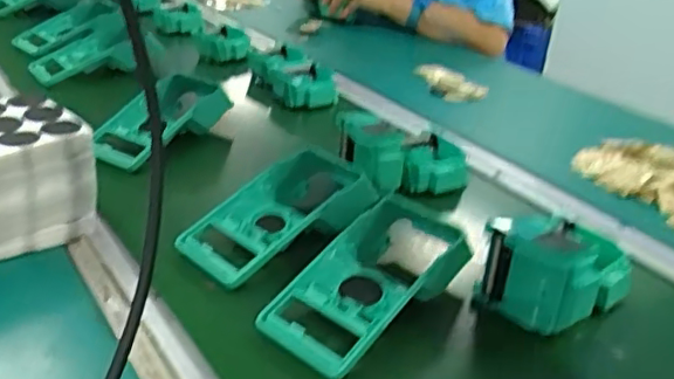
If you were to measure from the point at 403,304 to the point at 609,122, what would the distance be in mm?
524

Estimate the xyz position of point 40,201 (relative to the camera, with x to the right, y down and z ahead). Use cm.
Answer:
(-25.1, 1.1, 55.0)

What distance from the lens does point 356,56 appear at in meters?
1.20

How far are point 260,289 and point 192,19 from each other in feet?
2.60

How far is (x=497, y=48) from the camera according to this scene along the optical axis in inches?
47.73

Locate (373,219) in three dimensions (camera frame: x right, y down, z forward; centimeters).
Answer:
(3.0, 2.5, 59.0)

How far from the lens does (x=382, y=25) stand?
1256 mm

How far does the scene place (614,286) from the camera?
0.58 m

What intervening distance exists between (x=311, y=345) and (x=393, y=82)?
660 millimetres

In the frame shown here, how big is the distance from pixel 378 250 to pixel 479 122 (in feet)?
1.36

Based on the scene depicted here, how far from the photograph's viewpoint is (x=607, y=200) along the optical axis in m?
0.74

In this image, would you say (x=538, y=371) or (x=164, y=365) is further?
(x=538, y=371)

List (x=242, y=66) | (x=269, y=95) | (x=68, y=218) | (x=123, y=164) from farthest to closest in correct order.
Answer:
1. (x=242, y=66)
2. (x=269, y=95)
3. (x=123, y=164)
4. (x=68, y=218)

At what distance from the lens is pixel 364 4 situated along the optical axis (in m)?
1.25

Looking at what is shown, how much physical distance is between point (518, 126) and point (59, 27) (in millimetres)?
755

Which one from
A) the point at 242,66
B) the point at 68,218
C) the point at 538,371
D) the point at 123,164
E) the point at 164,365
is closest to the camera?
the point at 164,365

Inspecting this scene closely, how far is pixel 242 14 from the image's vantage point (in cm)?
134.8

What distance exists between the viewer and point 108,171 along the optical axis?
712 millimetres

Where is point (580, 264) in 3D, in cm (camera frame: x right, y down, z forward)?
(17.5, 5.4, 51.7)

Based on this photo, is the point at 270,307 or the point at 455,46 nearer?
the point at 270,307

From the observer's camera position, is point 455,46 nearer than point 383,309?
No

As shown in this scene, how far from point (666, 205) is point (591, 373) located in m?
0.30

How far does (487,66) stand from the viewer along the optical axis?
114.5 cm
